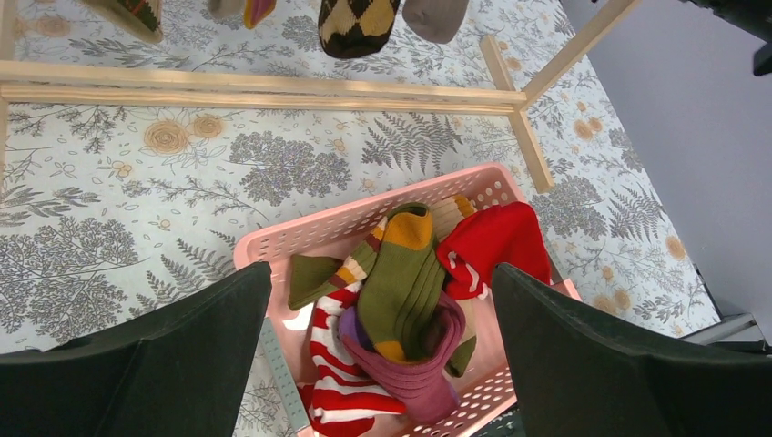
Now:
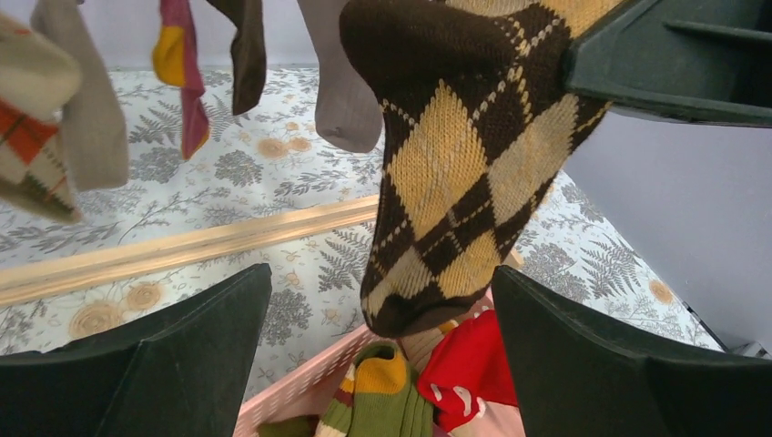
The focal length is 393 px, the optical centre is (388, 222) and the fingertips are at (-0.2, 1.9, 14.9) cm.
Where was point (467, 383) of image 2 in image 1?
[478, 266]
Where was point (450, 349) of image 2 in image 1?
[474, 225]
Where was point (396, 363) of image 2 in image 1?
[426, 221]
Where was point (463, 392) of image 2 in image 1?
[473, 272]
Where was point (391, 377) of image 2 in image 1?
[418, 233]
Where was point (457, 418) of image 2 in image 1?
[463, 291]
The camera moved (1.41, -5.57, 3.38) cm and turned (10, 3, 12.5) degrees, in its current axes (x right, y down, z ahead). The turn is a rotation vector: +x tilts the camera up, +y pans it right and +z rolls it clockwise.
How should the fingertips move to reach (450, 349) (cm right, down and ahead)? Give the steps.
Same point in image 1: (474, 225)
Lens distortion: small
Corrected for the turn = (474, 225) rotated by (-10, -3, -12.5) degrees = (460, 277)
Shift in y = 277 − 349 = -72 px
Pixels from centre = 277 − 222 = 55 px
Depth = (focal length × move down − pixels from centre × move ahead) ÷ shift = (393 × (-5.57) − 55 × 3.38) ÷ (-72) = (-2189.01 − 185.9) ÷ (-72) = -2374.91 ÷ (-72) = 33.0 cm
Right of the camera = (x − centre x) × depth ÷ focal length = (450 − 388) × 33.0 ÷ 393 = 5.2 cm
Down from the camera = (y − centre y) × depth ÷ focal length = (349 − 222) × 33.0 ÷ 393 = 10.7 cm
Offset = (right, down, depth) − fingertips = (5.2, 10.7, 33.0) − (-0.2, 1.9, 14.9) = (5.4, 8.8, 18.1) cm
Is that point where the fingertips would close? no
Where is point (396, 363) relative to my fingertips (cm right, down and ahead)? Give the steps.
Same point in image 1: (426, 221)
Lens distortion: small
Corrected for the turn = (426, 221) rotated by (-10, -3, -12.5) degrees = (412, 284)
Shift in y = 284 − 363 = -79 px
Pixels from centre = 284 − 222 = 62 px
Depth = (focal length × move down − pixels from centre × move ahead) ÷ shift = (393 × (-5.57) − 62 × 3.38) ÷ (-79) = (-2189.01 − 209.56) ÷ (-79) = -2398.57 ÷ (-79) = 30.4 cm
Right of the camera = (x − centre x) × depth ÷ focal length = (396 − 388) × 30.4 ÷ 393 = 0.6 cm
Down from the camera = (y − centre y) × depth ÷ focal length = (363 − 222) × 30.4 ÷ 393 = 10.9 cm
Offset = (right, down, depth) − fingertips = (0.6, 10.9, 30.4) − (-0.2, 1.9, 14.9) = (0.8, 9.0, 15.5) cm
Is that point where the fingertips would close? no
